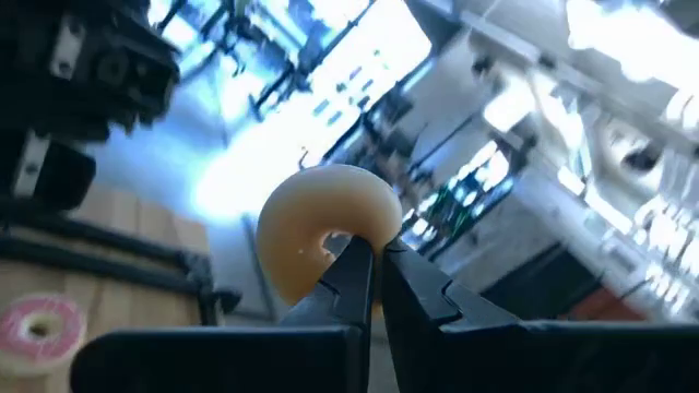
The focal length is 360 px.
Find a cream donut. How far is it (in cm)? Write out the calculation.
Pixel: (333, 198)
Edges: (259, 259), (388, 185)
Span in pixels = sqrt((388 - 259)**2 + (259 - 185)**2) = 149 px
Actual span ~ 4.7 cm
Depth = focal length * actual span / span in pixels = 360 * 4.7 / 149 = 11.4 cm
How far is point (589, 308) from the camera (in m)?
3.298
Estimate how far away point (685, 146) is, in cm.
255.3
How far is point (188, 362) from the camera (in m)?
0.034
